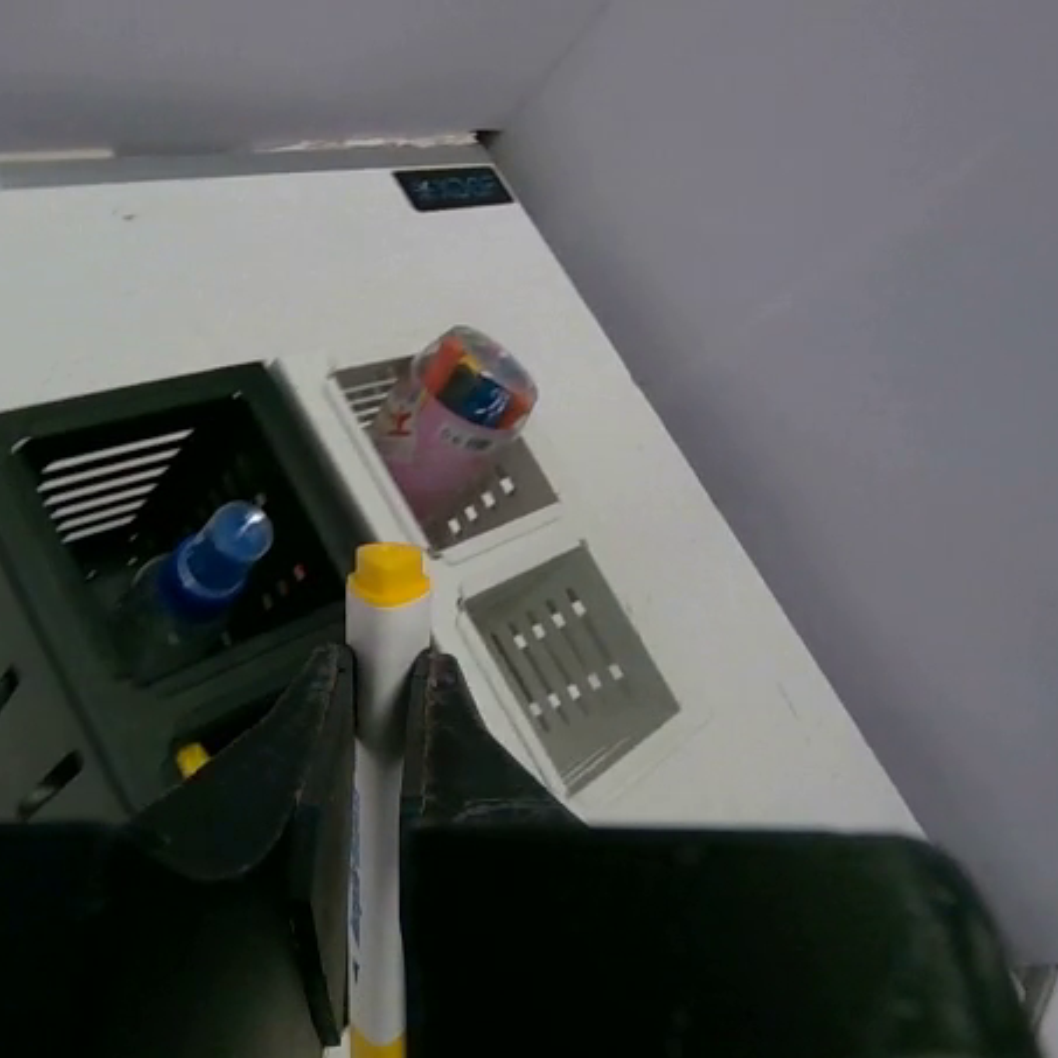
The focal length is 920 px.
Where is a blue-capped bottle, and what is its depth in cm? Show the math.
Location: (171, 613)
Endpoints: (148, 566), (229, 608)
Size in pixels = √((229 − 148)² + (608 − 566)²) = 91 px
Physical size ≈ 2.7 cm
Depth = focal length × physical size / size in pixels = 920 × 2.7 / 91 = 27.3 cm
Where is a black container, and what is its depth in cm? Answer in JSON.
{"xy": [166, 461], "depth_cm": 31.4}
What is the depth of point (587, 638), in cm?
35.6
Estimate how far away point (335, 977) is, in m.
0.089
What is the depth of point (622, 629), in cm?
35.8
